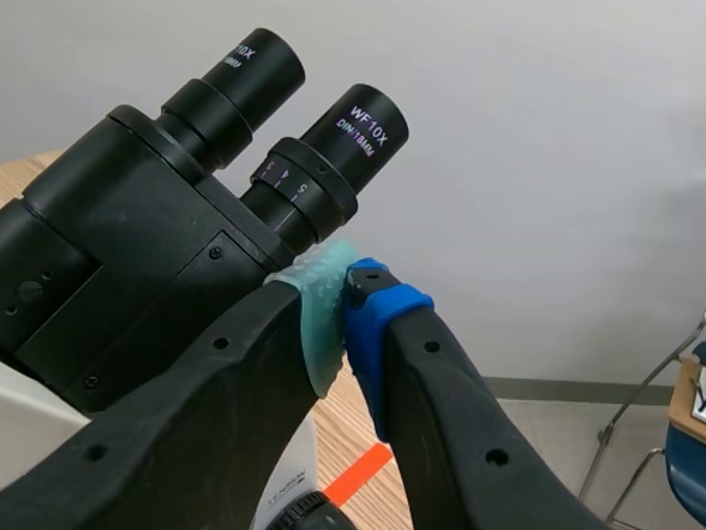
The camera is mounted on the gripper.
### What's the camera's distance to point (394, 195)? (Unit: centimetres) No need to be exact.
123

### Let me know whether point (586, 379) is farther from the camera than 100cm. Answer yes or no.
Yes.

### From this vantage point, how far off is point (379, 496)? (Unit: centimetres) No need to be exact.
48

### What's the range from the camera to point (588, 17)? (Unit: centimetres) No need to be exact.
97

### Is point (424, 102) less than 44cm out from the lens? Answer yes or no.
No.

